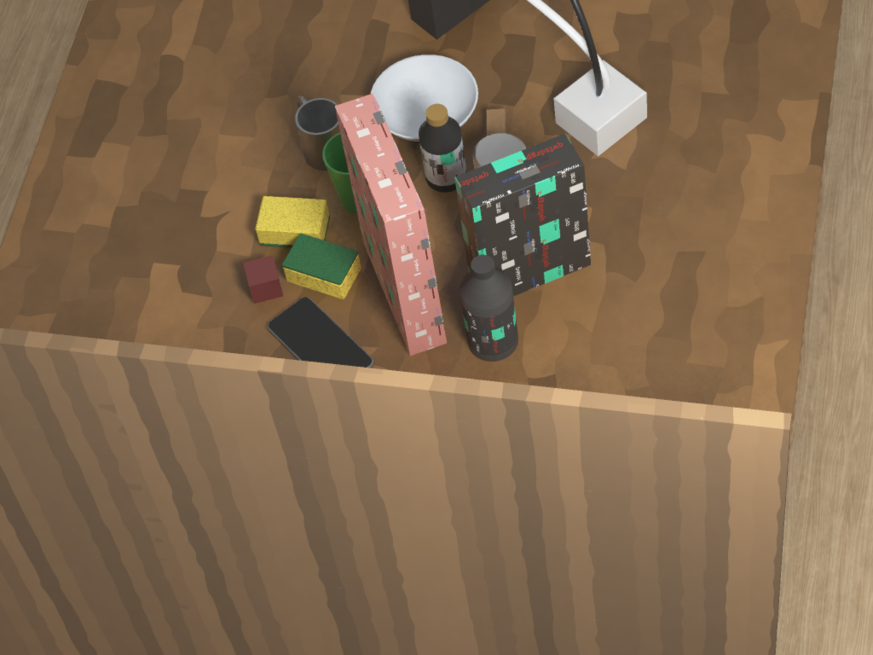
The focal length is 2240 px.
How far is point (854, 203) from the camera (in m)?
4.191
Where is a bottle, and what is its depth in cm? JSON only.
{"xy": [488, 310], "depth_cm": 290.1}
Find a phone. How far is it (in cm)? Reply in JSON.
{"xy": [316, 336], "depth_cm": 304.1}
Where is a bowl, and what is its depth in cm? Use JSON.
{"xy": [422, 89], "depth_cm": 326.8}
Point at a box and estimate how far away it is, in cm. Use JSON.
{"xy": [392, 223], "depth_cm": 277.5}
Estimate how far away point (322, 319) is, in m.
3.056
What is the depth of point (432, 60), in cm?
325.8
